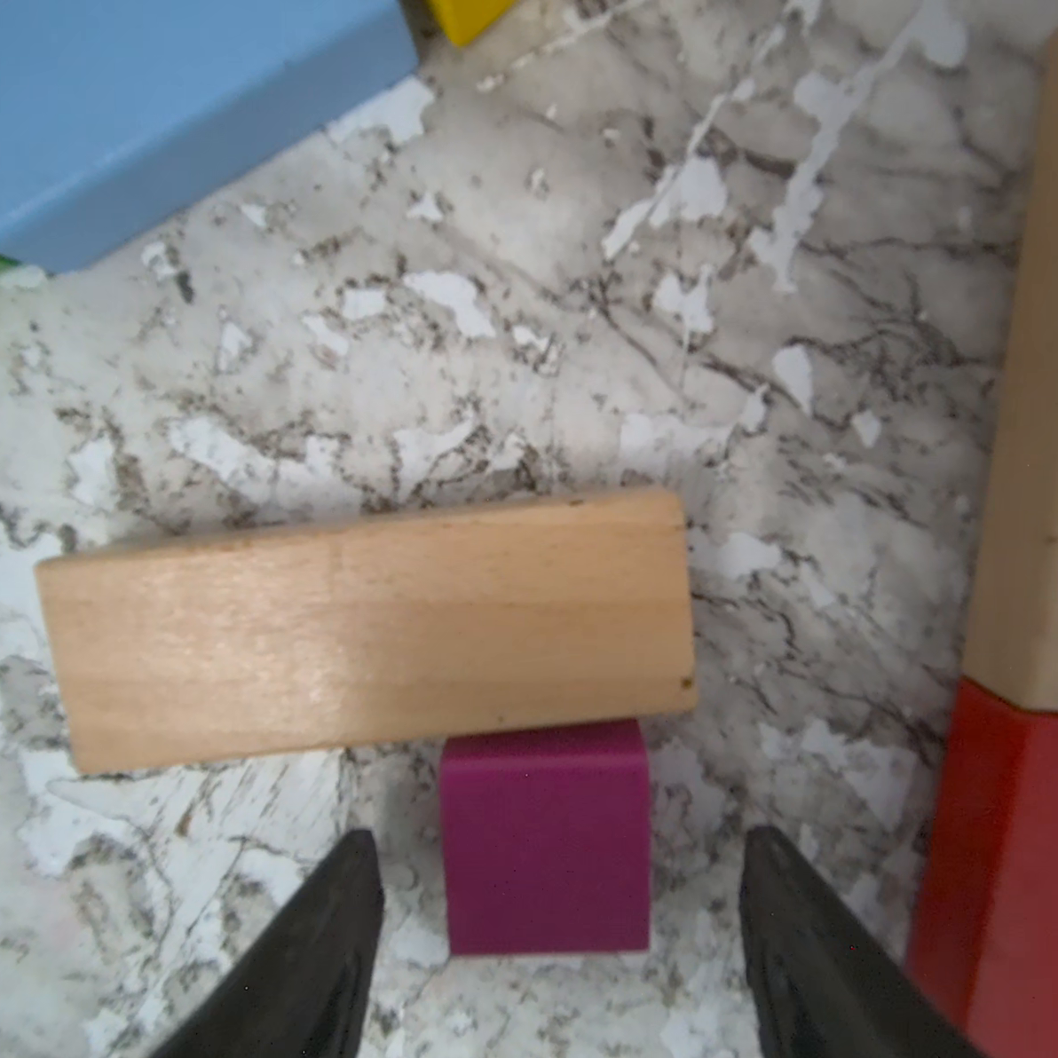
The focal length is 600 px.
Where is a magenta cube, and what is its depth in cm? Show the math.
Location: (546, 885)
Edges: (442, 848), (650, 835)
Span in the image = √((650 - 442)² + (848 - 835)²) = 208 px
Physical span ≈ 3.0 cm
Distance = focal length × physical span / span in the image = 600 × 3.0 / 208 = 8.7 cm
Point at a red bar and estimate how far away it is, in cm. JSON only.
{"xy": [1054, 865], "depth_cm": 8.7}
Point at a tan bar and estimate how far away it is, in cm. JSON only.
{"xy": [367, 627], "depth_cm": 8.2}
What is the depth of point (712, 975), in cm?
10.6
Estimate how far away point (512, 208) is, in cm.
8.8
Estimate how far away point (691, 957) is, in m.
0.11
